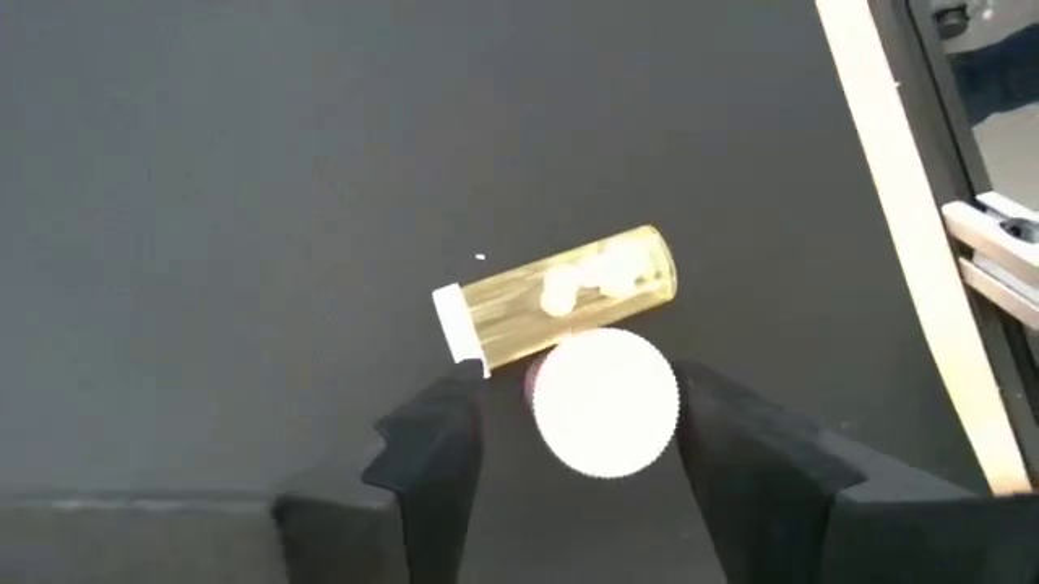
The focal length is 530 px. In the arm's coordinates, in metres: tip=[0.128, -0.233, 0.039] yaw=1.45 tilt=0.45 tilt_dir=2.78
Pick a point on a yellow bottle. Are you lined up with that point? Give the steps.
Yellow bottle: at (560, 300)
Spot straight below the gripper: (572, 388)
Gap right in the image: about 0.003 m
Gap up in the image: about 0.022 m
Image right, in the arm's axes = (cos(yaw), sin(yaw)) = (cos(1.45), sin(1.45)) = (0.121, 0.993)
Image up, in the arm's axes = (-sin(yaw), cos(yaw)) = (-0.993, 0.121)
Move = gap right * image right + gap up * image up = 0.003 * (0.121, 0.993) + 0.022 * (-0.993, 0.121) = (-0.021, 0.006) m
Goal = tip + move = (0.128, -0.233) + (-0.021, 0.006) = (0.107, -0.227) m
Distance to move = sqrt((-0.021)^2 + 0.006^2) = 0.022 m
Lined up (within 0.02 m)? 0.022 >= 0.02, so no
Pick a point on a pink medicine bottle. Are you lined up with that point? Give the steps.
Pink medicine bottle: at (604, 403)
Spot straight below the gripper: (572, 388)
Gap right in the image: about 0.003 m
Gap up in the image: about -0.001 m
Image right, in the arm's axes = (cos(yaw), sin(yaw)) = (cos(1.45), sin(1.45)) = (0.121, 0.993)
Image up, in the arm's axes = (-sin(yaw), cos(yaw)) = (-0.993, 0.121)
Move = gap right * image right + gap up * image up = 0.003 * (0.121, 0.993) + (-0.001) * (-0.993, 0.121) = (0.001, 0.003) m
Goal = tip + move = (0.128, -0.233) + (0.001, 0.003) = (0.129, -0.230) m
Distance to move = sqrt(0.001^2 + 0.003^2) = 0.003 m
Lined up (within 0.02 m)? 0.003 < 0.02, so yes
